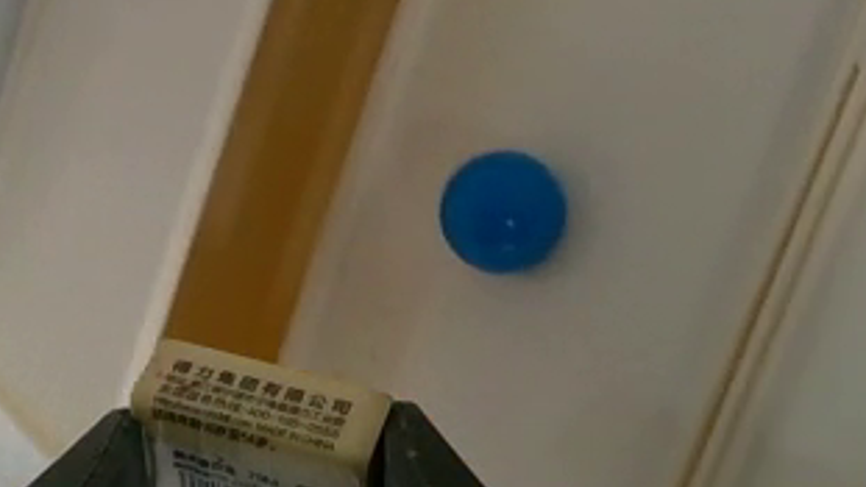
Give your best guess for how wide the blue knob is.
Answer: 1.9 centimeters
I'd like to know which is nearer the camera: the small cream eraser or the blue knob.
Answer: The small cream eraser
